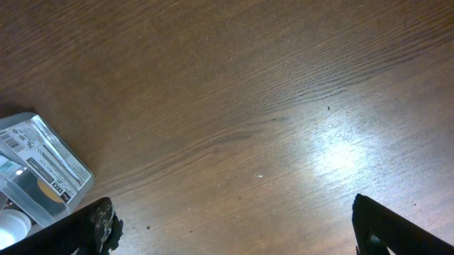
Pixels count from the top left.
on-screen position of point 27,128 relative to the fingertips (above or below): above
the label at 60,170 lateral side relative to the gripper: left
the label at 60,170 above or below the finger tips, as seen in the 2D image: above
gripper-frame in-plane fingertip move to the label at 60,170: left by 0.18 m; down by 0.07 m
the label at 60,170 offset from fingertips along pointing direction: 0.13 m
